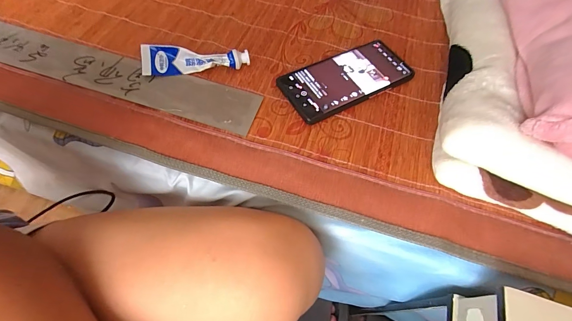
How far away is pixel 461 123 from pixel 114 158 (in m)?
0.348

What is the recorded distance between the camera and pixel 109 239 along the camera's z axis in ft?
0.827

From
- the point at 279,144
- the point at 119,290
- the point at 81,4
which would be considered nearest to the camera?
the point at 119,290

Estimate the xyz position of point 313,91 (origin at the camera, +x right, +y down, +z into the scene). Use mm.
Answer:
(32, -81, 339)

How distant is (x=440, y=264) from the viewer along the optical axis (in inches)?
10.87

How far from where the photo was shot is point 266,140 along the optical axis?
0.313 m

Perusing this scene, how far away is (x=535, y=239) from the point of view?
27.6 cm

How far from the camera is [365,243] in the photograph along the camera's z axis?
0.935ft

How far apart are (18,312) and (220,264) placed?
12.9 cm

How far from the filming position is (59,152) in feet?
1.142

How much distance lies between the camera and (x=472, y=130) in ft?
0.837

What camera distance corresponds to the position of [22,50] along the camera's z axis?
0.356 meters

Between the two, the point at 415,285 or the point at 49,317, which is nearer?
the point at 49,317

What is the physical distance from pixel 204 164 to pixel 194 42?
0.192m

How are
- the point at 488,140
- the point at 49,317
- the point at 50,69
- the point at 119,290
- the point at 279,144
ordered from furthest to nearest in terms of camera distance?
the point at 50,69, the point at 279,144, the point at 488,140, the point at 119,290, the point at 49,317

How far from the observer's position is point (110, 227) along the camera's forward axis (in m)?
0.264

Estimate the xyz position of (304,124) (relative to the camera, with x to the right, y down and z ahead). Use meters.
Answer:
(0.020, -0.040, 0.326)

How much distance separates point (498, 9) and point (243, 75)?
0.323m

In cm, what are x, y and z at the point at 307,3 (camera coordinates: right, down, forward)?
(3.3, -24.7, 45.6)

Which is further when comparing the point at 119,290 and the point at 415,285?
the point at 415,285

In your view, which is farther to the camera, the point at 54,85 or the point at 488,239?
the point at 54,85

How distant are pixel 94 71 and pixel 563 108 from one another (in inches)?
17.94

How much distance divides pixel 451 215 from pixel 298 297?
0.168 metres
